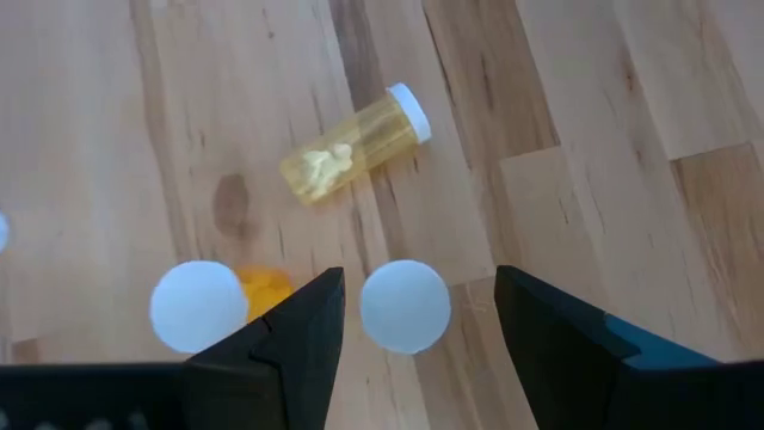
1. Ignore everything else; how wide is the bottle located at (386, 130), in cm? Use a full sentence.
The bottle located at (386, 130) measures 2.4cm across.
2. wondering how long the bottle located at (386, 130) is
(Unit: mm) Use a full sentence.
The longest measurement of the bottle located at (386, 130) is around 65mm.
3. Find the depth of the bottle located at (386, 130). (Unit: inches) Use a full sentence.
The distance between the lens and the bottle located at (386, 130) is 6.8in.
